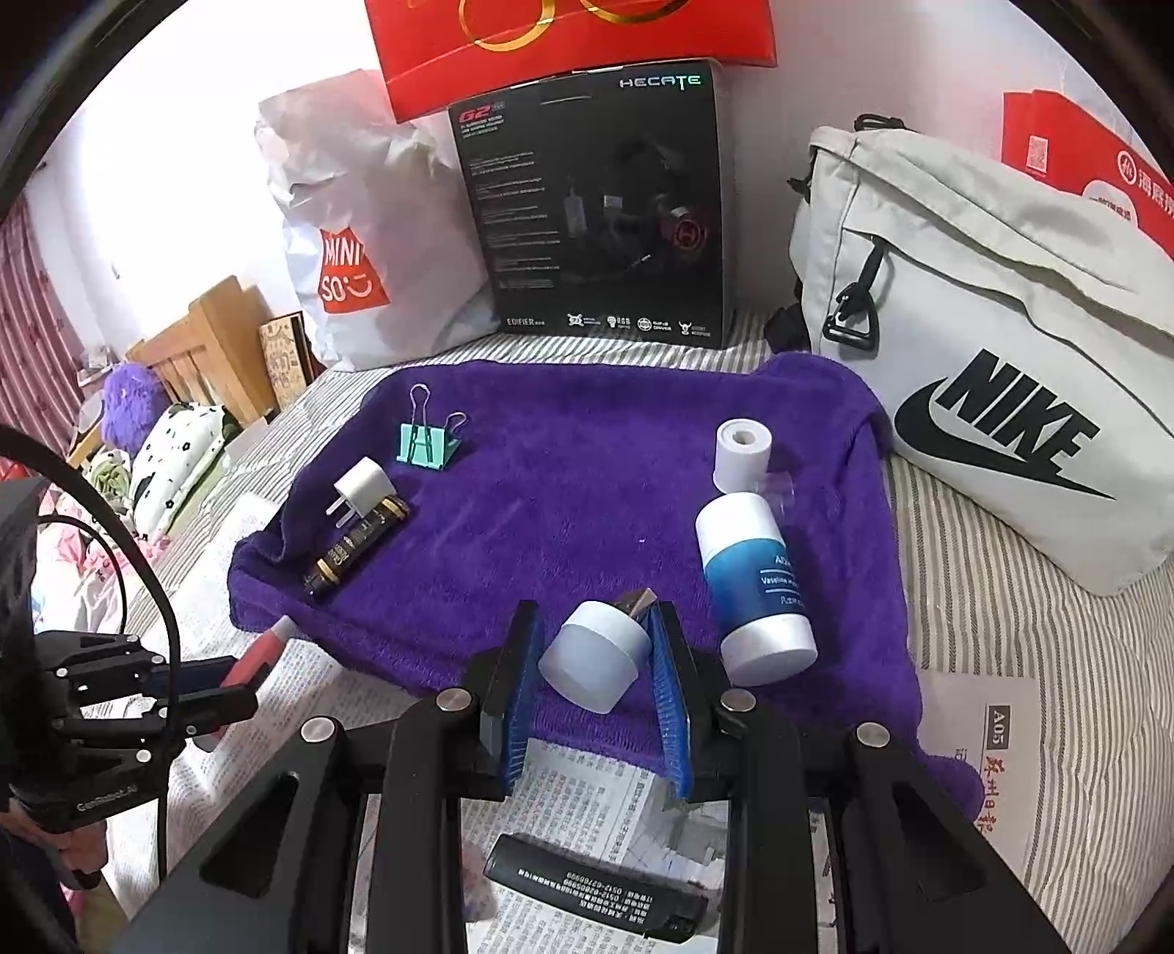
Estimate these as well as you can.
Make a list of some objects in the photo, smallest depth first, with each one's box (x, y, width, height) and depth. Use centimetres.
white and blue bottle: [696, 492, 122, 195]; 15.2 cm
white tape roll: [713, 419, 59, 75]; 21.5 cm
black and gold tube: [304, 496, 107, 104]; 22.3 cm
white power adapter: [327, 457, 71, 71]; 24.8 cm
purple towel: [228, 354, 694, 415]; 25.5 cm
green binder clip: [397, 383, 71, 87]; 28.3 cm
black headset box: [450, 59, 282, 289]; 28.4 cm
white plastic bag: [255, 71, 241, 300]; 30.7 cm

